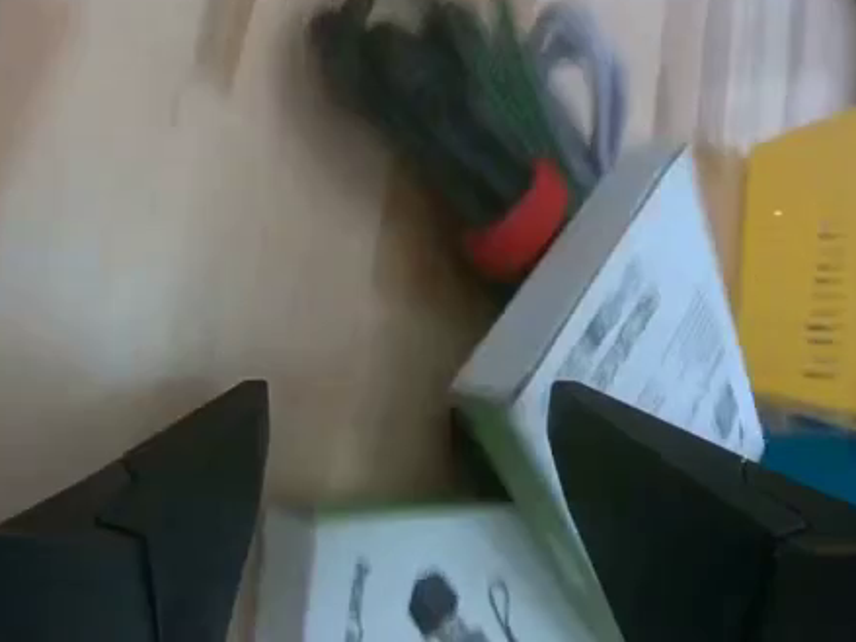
Operator: Is the red strap left or right of the gripper, and by how much? I need it in millimeters.
Robot: 23 mm right
Operator: how far forward must the claw go to be level with the red strap
I need it in millimeters.
Robot: 38 mm
